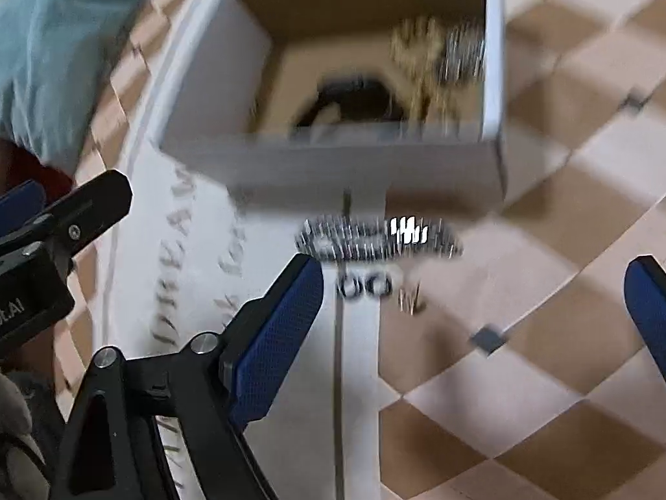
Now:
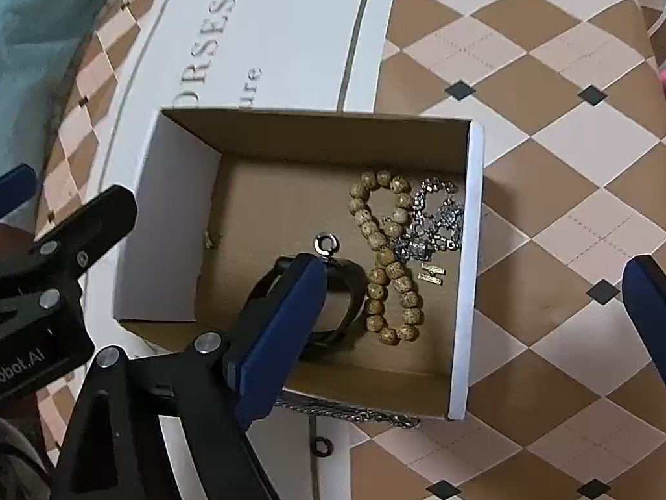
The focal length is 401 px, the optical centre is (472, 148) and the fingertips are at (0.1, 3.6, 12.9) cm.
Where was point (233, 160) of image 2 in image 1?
[282, 46]
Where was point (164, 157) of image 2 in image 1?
[224, 20]
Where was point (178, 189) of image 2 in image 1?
[231, 52]
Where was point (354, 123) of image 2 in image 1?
out of view
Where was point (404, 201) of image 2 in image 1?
[437, 41]
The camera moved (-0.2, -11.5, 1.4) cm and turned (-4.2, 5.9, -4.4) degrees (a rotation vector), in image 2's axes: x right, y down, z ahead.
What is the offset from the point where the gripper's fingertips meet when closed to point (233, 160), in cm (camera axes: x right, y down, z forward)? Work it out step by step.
In image 1: (282, 46)
Lens distortion: too large to triangulate
Depth ≈ 23.2 cm
Right of the camera ≈ -15.9 cm
Down from the camera ≈ 0.8 cm
From the fingertips = (right, down, depth) − fingertips = (-15.9, 0.8, 23.2) − (0.1, 3.6, 12.9) = (-16.0, -2.8, 10.3) cm
If I closed now, would that point be between the fingertips? no
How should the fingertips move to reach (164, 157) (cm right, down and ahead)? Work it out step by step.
In image 1: (224, 20)
Lens distortion: too large to triangulate
Depth ≈ 17.5 cm
Right of the camera ≈ -17.2 cm
Down from the camera ≈ 0.5 cm
From the fingertips = (right, down, depth) − fingertips = (-17.2, 0.5, 17.5) − (0.1, 3.6, 12.9) = (-17.3, -3.1, 4.6) cm
If I closed now, would that point be between the fingertips? no
